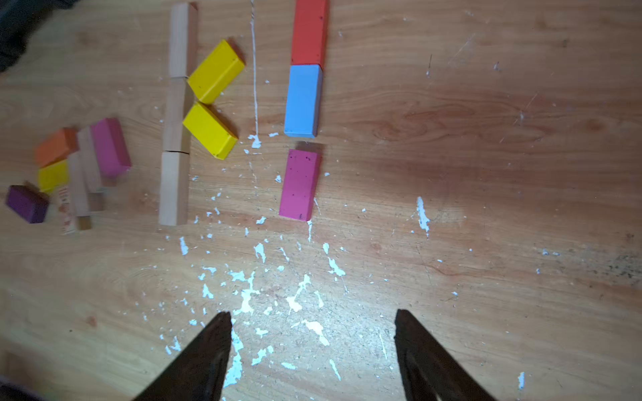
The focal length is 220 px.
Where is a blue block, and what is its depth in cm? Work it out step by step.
Location: (306, 76)
Endpoints: (287, 99), (319, 102)
Size in the image = √((319 − 287)² + (102 − 99)²) = 32 px
True size ≈ 3.1 cm
Depth = focal length × true size ÷ size in the image = 220 × 3.1 ÷ 32 = 21.3 cm
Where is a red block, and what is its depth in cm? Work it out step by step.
Location: (311, 14)
Endpoints: (293, 32), (326, 34)
Size in the image = √((326 − 293)² + (34 − 32)²) = 33 px
True size ≈ 3.2 cm
Depth = focal length × true size ÷ size in the image = 220 × 3.2 ÷ 33 = 21.3 cm
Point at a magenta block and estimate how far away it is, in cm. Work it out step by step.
Location: (302, 169)
Endpoints: (283, 182), (315, 187)
Size in the image = √((315 − 283)² + (187 − 182)²) = 32 px
True size ≈ 3.1 cm
Depth = focal length × true size ÷ size in the image = 220 × 3.1 ÷ 32 = 21.3 cm
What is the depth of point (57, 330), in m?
0.309
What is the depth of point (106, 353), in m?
0.287
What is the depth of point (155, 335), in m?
0.269
